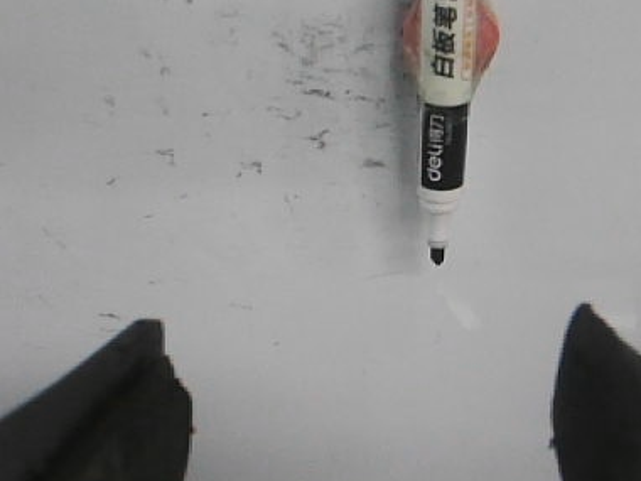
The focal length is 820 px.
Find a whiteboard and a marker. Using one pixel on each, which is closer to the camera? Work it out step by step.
Whiteboard: at (127, 95), depth ≈ 26.3 cm
Marker: at (449, 27), depth ≈ 22.5 cm
Depths: 22.5 < 26.3
Closer: marker
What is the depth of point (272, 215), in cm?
28.3
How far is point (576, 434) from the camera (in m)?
0.109
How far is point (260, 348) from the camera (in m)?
0.307
